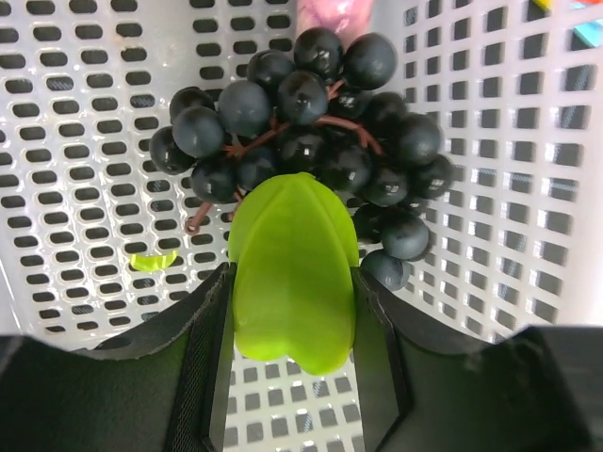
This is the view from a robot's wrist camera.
Is there a slotted basket in view?
Yes.
How much distance separates the camera from the spot at (208,166)? Use centimeters.
Looks like 13.8 cm.
